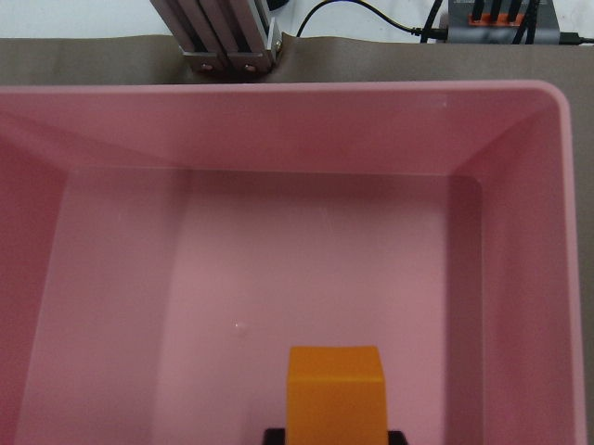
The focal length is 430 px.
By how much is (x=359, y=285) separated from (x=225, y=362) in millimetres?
108

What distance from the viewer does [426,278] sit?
0.286 meters

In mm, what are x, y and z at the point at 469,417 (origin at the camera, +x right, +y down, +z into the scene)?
(106, 121, 263)

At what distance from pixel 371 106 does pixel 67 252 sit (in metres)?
0.255

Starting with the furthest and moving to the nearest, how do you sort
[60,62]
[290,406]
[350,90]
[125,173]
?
[60,62]
[125,173]
[350,90]
[290,406]

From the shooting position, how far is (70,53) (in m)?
0.382

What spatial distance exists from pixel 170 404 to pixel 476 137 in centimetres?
26.4

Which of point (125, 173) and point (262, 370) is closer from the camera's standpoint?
point (262, 370)

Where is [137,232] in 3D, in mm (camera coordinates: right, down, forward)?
(-123, 9, 329)

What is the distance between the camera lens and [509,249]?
0.789 feet

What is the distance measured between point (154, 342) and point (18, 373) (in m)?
0.091

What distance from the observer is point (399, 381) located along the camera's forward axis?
10.81 inches

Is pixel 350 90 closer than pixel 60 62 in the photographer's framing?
Yes

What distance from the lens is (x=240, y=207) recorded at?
32.0 cm

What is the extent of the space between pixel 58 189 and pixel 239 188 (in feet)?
0.443

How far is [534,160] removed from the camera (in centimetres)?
21.5

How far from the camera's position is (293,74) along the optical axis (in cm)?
33.5

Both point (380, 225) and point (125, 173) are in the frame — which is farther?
point (125, 173)

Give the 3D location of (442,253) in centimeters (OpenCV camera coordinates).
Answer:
(9.8, 2.2, 28.8)

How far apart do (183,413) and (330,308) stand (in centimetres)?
12.5

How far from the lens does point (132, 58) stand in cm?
36.8

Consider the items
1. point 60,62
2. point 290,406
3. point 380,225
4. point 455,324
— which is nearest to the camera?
point 290,406

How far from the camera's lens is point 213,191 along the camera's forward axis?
12.84 inches
